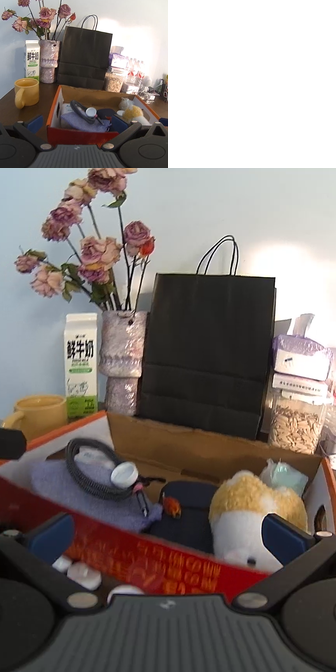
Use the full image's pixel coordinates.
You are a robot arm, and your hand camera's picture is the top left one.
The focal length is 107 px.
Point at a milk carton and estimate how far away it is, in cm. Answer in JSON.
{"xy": [32, 58], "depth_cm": 47.6}
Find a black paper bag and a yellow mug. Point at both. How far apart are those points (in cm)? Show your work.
Black paper bag: at (84, 58), depth: about 54.1 cm
Yellow mug: at (26, 92), depth: about 33.1 cm
Offset in the image plane: about 26.7 cm
Depth offset = 54.1 - 33.1 = 21.0 cm
Total distance = sqrt(offset in the image plane^2 + depth offset^2) = sqrt(26.7^2 + 21.0^2) = 34.0 cm
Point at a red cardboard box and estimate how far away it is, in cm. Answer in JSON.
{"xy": [75, 134], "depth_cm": 19.4}
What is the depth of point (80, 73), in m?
0.57
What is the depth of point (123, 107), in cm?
38.3
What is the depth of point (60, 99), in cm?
35.9
